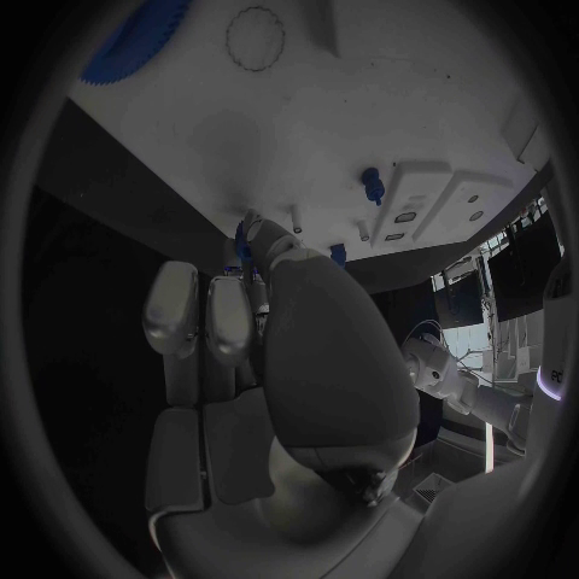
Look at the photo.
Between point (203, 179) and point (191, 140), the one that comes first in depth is point (191, 140).
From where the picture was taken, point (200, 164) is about 8.2cm away.
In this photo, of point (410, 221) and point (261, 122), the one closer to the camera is point (261, 122).
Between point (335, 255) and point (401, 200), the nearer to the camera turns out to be point (401, 200).
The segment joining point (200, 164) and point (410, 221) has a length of 19.7cm.
